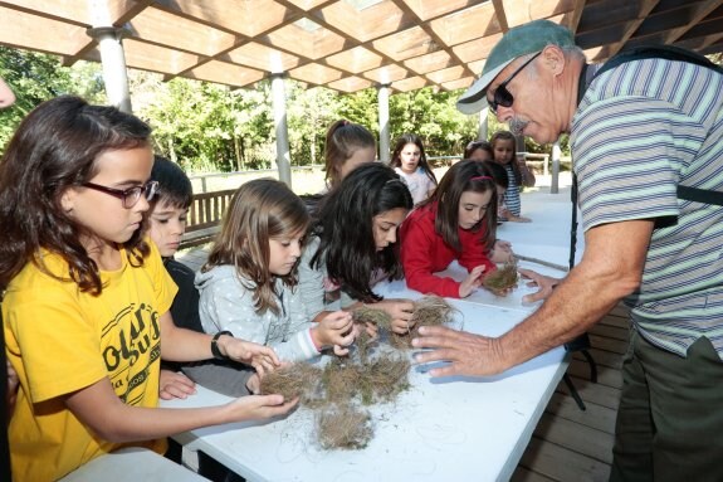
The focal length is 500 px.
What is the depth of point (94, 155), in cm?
83.5
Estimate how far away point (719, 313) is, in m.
0.910
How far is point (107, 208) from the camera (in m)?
0.857
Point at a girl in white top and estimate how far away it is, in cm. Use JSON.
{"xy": [264, 276], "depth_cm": 119.2}
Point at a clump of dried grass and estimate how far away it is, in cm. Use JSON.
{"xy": [365, 380], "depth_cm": 101.2}
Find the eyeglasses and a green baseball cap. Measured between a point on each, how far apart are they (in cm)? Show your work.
Eyeglasses: at (128, 193), depth ≈ 87.4 cm
Green baseball cap: at (509, 53), depth ≈ 105.2 cm
Gap across the image ≈ 78.0 cm
Depth gap = 105.2 − 87.4 = 17.8 cm
Total distance = √(gap across the image² + depth gap²) = √(78.0² + 17.8²) = 80.0 cm
